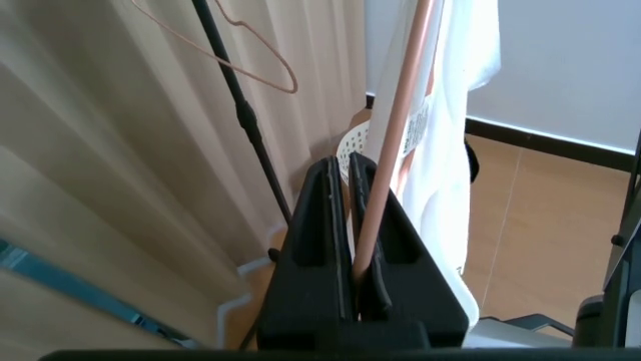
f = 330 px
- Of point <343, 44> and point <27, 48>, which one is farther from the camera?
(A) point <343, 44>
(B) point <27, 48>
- A
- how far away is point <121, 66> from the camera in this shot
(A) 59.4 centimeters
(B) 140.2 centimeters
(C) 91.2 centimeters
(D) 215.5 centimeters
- A
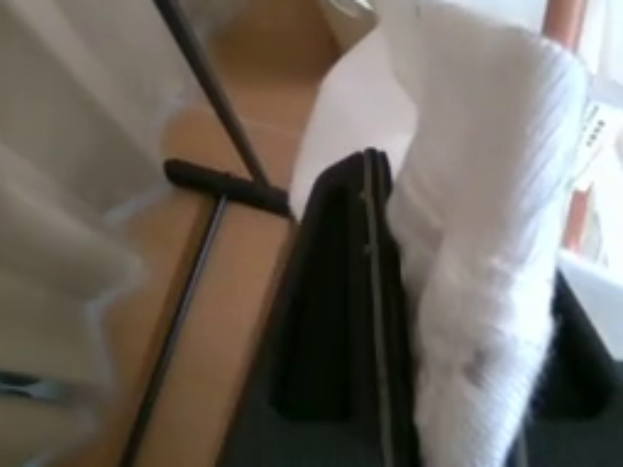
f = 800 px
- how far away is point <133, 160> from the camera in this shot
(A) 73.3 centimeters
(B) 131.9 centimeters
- B
